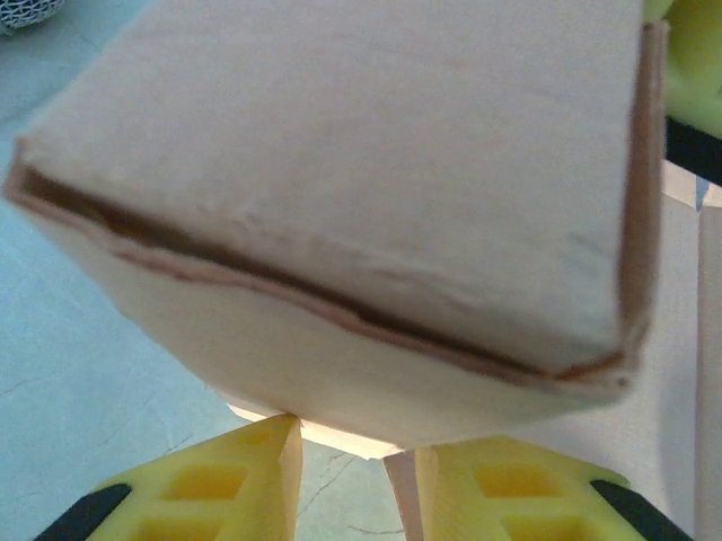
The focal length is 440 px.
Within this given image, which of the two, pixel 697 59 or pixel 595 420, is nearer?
pixel 697 59

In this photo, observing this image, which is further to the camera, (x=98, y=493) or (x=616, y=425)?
(x=616, y=425)

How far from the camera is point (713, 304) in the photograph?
0.171 meters

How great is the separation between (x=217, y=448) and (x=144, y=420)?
49mm

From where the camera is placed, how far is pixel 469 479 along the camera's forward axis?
0.065 m

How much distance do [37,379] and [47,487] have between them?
0.085 feet

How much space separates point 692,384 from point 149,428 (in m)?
0.176

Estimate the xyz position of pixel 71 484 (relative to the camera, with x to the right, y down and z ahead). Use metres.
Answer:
(-0.067, 0.050, 0.104)

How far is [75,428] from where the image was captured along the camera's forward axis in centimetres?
10.8

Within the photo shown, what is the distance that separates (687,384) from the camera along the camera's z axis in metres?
0.154

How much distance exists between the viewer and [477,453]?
0.072 metres

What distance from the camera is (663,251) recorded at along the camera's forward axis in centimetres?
17.5

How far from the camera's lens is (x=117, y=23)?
0.514ft

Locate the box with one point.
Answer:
[361,203]

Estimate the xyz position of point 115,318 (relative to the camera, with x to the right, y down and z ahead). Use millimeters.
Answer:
(-65, 13, 120)

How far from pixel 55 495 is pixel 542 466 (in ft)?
0.351

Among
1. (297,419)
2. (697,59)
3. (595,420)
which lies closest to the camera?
(697,59)

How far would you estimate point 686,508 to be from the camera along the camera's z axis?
0.137m
